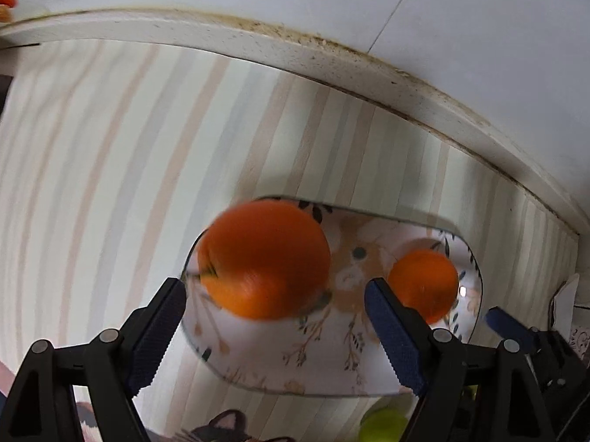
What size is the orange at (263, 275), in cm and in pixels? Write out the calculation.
Real span ≈ 7.4 cm
Edges: (263, 200), (263, 319)
Apparent span = 319 - 200 = 119 px
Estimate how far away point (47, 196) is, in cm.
20.7
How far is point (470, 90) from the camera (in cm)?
17.4
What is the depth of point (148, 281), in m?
0.210
